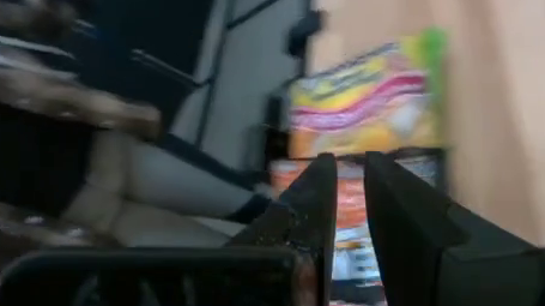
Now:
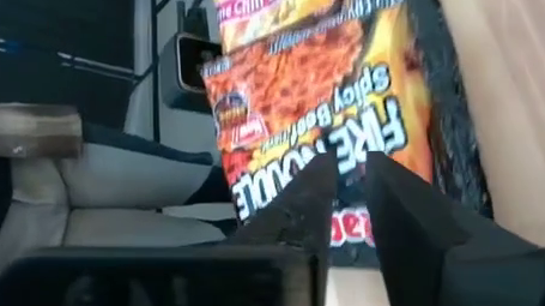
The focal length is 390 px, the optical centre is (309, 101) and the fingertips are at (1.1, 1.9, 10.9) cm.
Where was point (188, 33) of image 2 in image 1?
[269, 120]
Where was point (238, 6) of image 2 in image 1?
[314, 119]
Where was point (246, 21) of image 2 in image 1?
[316, 133]
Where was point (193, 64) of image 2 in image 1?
[267, 153]
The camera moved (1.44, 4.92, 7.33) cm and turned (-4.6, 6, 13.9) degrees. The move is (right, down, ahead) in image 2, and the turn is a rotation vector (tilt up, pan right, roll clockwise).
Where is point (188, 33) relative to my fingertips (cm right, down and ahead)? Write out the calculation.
In image 1: (269, 120)
Lens distortion: small
Without the rotation = (269, 120) rotated by (4.6, -6, -13.9) degrees = (230, 103)
Shift in y = 103 − 33 = 70 px
Pixels from centre = 103 − 101 = 2 px
Depth = (focal length × move down − pixels from centre × move ahead) ÷ shift = (390 × 4.92 − 2 × 7.33) ÷ 70 = (1918.8 − 14.66) ÷ 70 = 1904.14 ÷ 70 = 27.2 cm
Right of the camera = (x − centre x) × depth ÷ focal length = (188 − 309) × 27.2 ÷ 390 = -8.4 cm
Down from the camera = (y − centre y) × depth ÷ focal length = (33 − 101) × 27.2 ÷ 390 = -4.7 cm
From the fingertips = (right, down, depth) − fingertips = (-8.4, -4.7, 27.2) − (1.1, 1.9, 10.9) = (-9.5, -6.6, 16.3) cm
Would the fingertips close on that exact spot? no
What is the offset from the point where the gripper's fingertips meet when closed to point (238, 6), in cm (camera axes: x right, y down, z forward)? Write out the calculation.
In image 1: (314, 119)
Lens distortion: small
Without the rotation = (314, 119) rotated by (4.6, -6, -13.9) degrees = (274, 91)
Shift in y = 91 − 6 = 85 px
Pixels from centre = 91 − 101 = -10 px
Depth = (focal length × move down − pixels from centre × move ahead) ÷ shift = (390 × 4.92 − (-10) × 7.33) ÷ 85 = (1918.8 − (-73.3)) ÷ 85 = 1992.1 ÷ 85 = 23.4 cm
Right of the camera = (x − centre x) × depth ÷ focal length = (238 − 309) × 23.4 ÷ 390 = -4.3 cm
Down from the camera = (y − centre y) × depth ÷ focal length = (6 − 101) × 23.4 ÷ 390 = -5.7 cm
From the fingertips = (right, down, depth) − fingertips = (-4.3, -5.7, 23.4) − (1.1, 1.9, 10.9) = (-5.4, -7.6, 12.5) cm
Would the fingertips close on that exact spot? no
